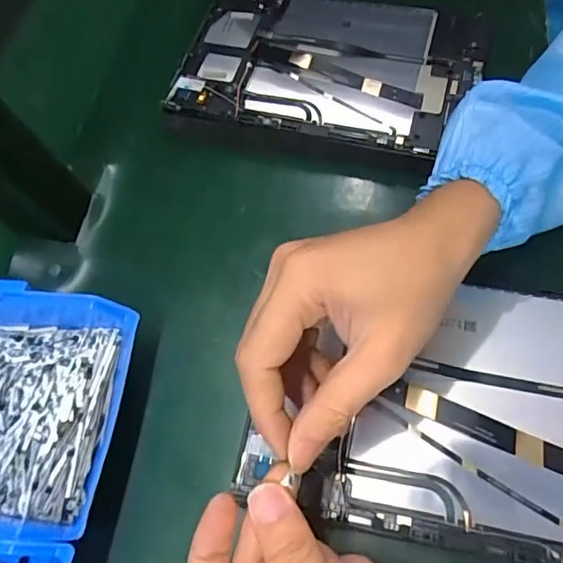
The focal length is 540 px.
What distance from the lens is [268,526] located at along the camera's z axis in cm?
24.3

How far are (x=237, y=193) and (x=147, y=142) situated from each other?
3.53 inches

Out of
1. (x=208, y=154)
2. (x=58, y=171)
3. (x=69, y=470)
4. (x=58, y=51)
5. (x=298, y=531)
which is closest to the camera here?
(x=298, y=531)

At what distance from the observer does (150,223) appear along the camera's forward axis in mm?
414

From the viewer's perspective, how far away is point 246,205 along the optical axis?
0.402 meters

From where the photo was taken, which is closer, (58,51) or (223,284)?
(223,284)

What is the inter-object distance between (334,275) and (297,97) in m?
0.227

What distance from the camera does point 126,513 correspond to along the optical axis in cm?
33.7

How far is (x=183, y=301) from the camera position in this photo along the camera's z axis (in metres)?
0.389

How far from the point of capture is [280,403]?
242mm

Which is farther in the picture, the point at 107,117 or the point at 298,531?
the point at 107,117

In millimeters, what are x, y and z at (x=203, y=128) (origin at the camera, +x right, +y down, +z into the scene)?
(-61, -122, 416)

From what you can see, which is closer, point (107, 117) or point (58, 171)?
point (58, 171)

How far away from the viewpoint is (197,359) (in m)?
0.369

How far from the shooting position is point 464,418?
1.020 ft

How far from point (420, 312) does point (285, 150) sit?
0.197 meters

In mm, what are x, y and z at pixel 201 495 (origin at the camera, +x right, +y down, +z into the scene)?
(-46, 126, 350)

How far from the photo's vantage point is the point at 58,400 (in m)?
0.351

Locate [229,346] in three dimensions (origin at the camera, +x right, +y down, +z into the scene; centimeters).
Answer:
(-3.3, 4.1, 37.2)

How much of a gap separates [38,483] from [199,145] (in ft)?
0.801

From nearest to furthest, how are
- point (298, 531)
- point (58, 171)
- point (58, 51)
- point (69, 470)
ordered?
1. point (298, 531)
2. point (69, 470)
3. point (58, 171)
4. point (58, 51)

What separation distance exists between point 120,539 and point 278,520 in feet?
0.427

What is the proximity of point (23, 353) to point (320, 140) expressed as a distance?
9.55 inches
